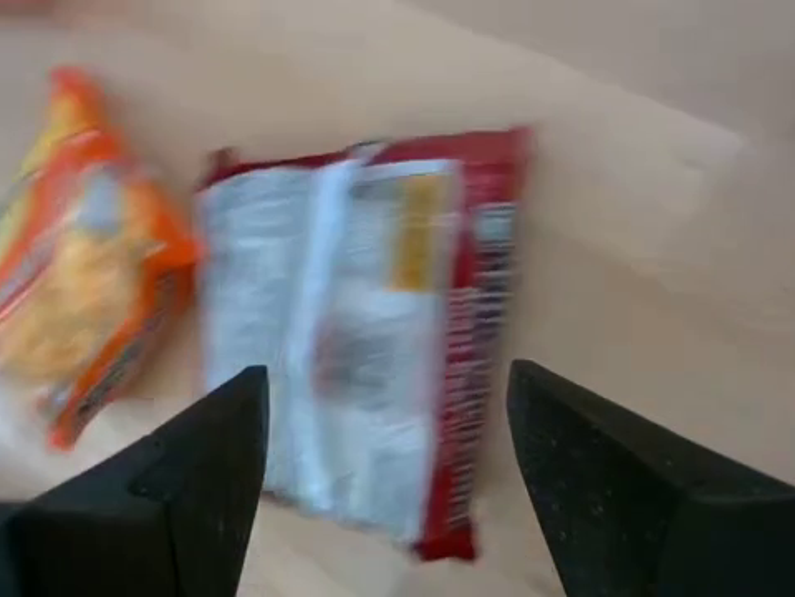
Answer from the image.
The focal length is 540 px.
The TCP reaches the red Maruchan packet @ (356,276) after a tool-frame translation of 5 mm left, 4 mm up and 63 mm forward.
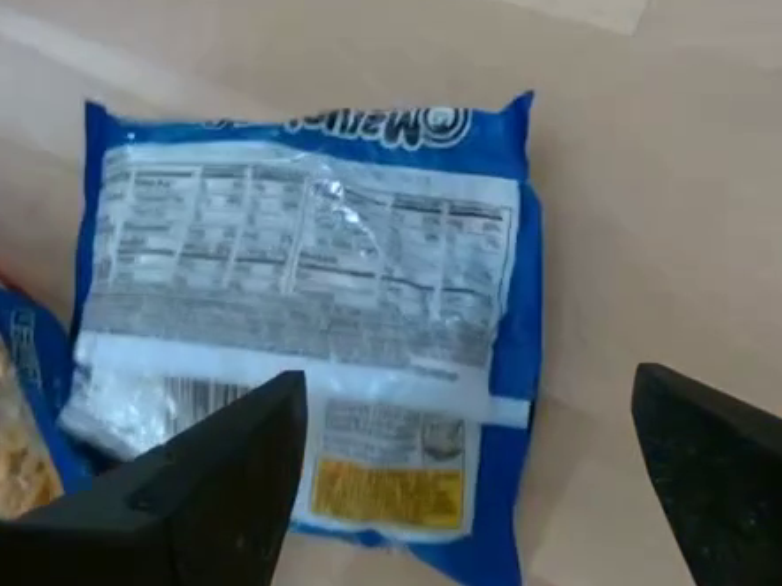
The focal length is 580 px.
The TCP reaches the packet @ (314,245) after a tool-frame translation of 37 mm left, 17 mm up and 48 mm forward.
